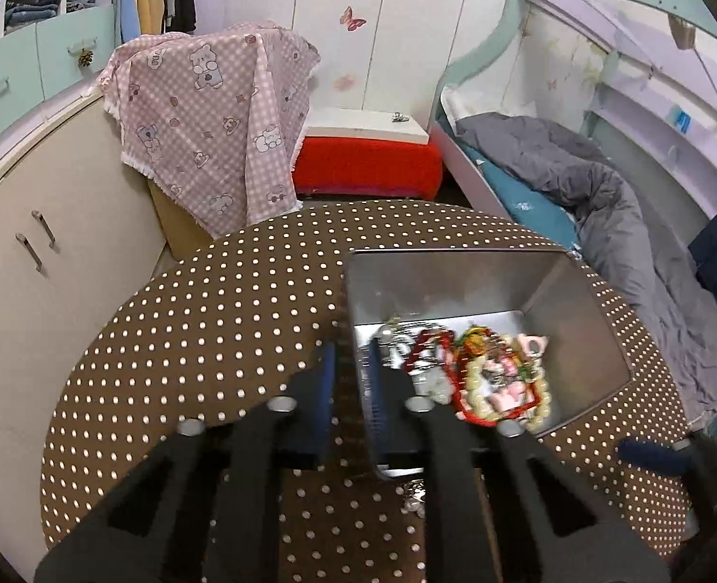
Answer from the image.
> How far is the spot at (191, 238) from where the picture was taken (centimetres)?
~96cm
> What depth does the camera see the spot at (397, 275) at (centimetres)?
~15cm
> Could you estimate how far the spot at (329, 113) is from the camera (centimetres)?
~122cm
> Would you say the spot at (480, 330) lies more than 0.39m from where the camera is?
no
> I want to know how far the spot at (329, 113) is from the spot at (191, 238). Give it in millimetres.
~850mm
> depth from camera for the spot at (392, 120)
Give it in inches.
~49in
